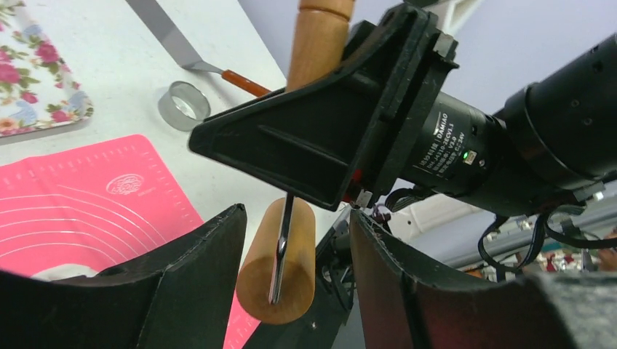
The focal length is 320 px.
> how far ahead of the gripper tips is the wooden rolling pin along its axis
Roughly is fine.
7 cm from the fingertips.
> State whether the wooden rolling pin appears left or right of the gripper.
Going by the photo, right.
